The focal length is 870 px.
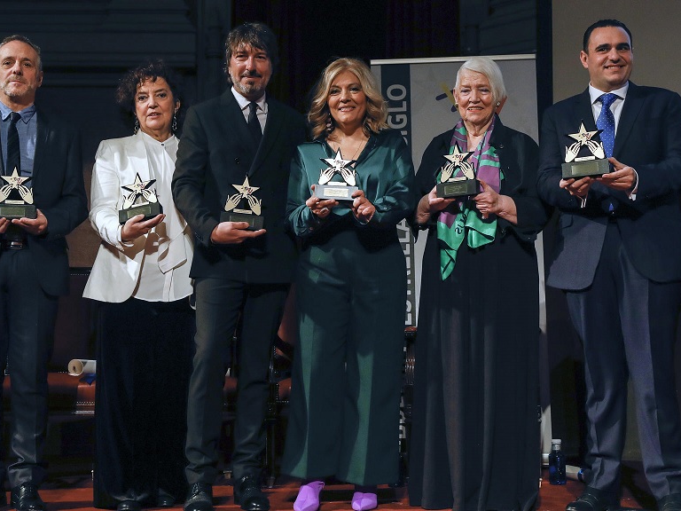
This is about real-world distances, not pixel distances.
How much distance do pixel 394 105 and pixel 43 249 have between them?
2202 millimetres

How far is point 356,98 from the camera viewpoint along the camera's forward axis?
11.2 feet

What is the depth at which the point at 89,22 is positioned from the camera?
5458mm

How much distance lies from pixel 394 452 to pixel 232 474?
2.12 feet

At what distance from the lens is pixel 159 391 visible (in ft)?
11.4

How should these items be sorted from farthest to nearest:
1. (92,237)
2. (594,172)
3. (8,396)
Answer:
(92,237)
(8,396)
(594,172)

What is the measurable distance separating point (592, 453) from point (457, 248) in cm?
91

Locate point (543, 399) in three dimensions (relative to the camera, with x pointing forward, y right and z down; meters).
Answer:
(4.43, 1.03, 0.73)

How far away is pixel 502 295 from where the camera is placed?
326 centimetres

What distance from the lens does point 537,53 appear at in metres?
5.02

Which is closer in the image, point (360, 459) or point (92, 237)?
point (360, 459)

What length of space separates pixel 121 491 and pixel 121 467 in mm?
94

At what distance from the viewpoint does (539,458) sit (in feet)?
10.7

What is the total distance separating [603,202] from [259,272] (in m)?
1.32

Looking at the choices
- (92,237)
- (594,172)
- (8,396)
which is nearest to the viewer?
(594,172)

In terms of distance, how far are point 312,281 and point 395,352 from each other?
421mm

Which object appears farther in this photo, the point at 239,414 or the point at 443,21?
the point at 443,21

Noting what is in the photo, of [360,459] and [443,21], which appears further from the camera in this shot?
[443,21]

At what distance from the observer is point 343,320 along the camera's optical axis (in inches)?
132

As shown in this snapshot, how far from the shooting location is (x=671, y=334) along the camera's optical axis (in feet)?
10.5

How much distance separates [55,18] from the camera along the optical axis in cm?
544

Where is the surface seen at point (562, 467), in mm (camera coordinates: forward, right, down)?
(4151, 1052, 1007)

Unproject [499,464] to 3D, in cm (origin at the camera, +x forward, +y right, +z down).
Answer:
(322, 59, 77)
